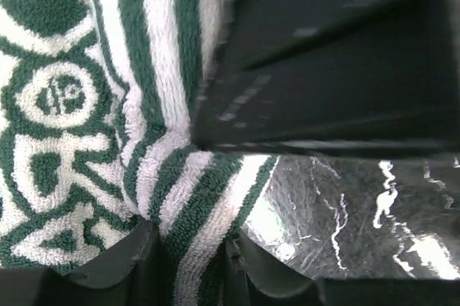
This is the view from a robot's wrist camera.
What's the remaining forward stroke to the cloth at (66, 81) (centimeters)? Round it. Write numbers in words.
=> four centimetres
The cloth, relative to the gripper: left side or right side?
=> left
